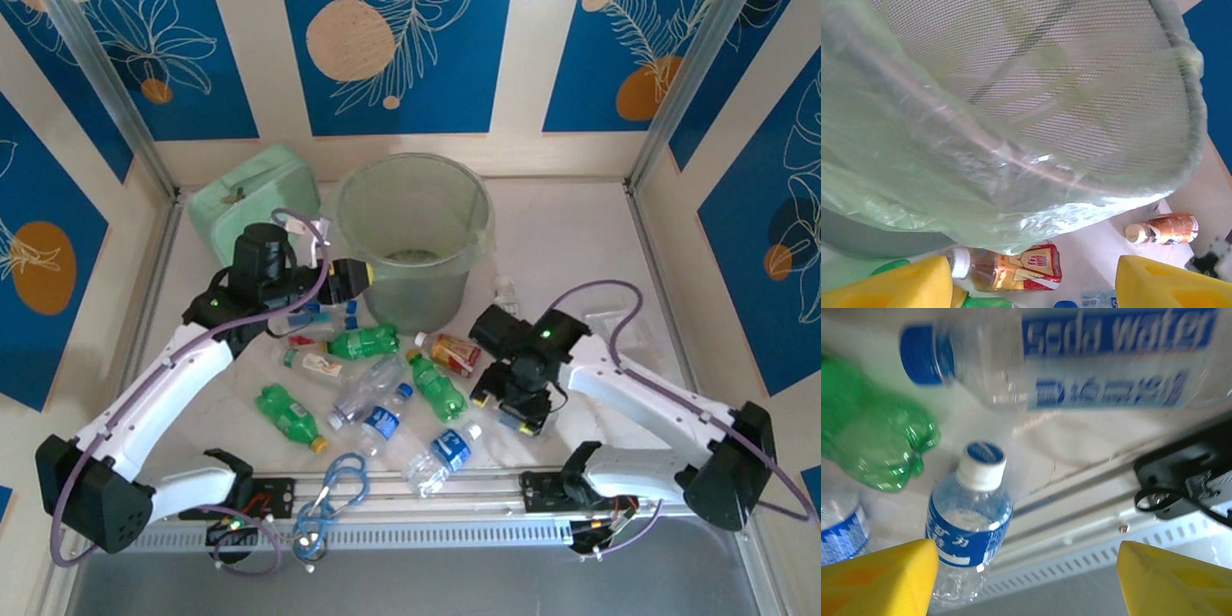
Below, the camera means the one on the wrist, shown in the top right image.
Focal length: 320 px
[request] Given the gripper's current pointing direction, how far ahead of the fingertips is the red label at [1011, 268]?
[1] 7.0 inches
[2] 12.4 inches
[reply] [1]
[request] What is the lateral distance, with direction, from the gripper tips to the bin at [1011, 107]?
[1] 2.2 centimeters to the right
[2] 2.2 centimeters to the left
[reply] [2]
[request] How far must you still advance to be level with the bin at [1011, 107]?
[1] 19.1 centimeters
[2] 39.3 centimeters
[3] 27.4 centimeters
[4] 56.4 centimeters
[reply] [3]
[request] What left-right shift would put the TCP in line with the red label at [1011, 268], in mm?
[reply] 20 millimeters to the left.
